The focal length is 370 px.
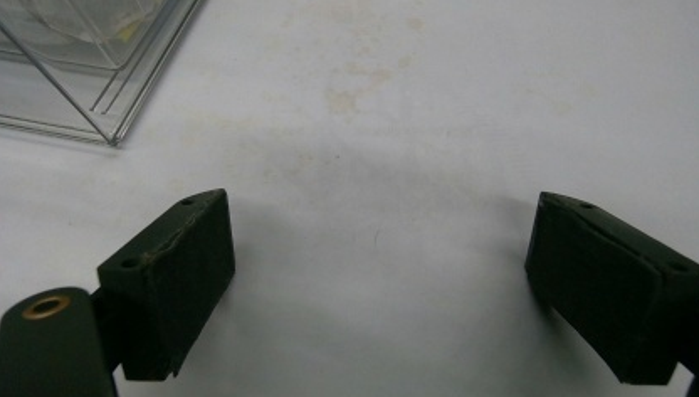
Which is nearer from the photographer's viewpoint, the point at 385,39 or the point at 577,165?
the point at 577,165

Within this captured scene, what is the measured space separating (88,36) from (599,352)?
16.1 centimetres

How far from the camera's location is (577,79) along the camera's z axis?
13.5 cm

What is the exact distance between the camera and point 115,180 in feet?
0.37

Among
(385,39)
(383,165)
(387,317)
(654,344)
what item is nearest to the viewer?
(654,344)

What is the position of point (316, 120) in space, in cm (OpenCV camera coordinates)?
(-1.1, -2.7, 12.4)

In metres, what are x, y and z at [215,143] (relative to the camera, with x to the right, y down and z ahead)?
(-0.043, -0.018, 0.119)

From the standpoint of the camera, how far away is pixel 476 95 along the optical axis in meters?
0.13

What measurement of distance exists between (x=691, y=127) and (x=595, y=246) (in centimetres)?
9.6

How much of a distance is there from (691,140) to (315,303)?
0.14 m

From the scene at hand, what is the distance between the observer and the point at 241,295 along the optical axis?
0.321 feet

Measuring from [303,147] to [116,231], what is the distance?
0.06 meters

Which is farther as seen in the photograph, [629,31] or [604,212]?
[629,31]

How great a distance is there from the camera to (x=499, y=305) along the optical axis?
9.8cm

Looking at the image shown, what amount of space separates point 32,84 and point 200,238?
0.353 ft

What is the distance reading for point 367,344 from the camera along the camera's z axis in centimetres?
9.3

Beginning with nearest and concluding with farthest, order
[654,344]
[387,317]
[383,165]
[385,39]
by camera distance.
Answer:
[654,344] → [387,317] → [383,165] → [385,39]

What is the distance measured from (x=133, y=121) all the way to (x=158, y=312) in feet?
0.28

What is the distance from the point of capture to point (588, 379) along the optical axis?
9.0cm

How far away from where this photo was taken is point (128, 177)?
0.370ft

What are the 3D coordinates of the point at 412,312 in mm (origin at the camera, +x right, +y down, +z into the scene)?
(17, 30, 97)

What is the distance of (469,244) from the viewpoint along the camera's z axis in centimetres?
10.5

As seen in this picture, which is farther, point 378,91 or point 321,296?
point 378,91
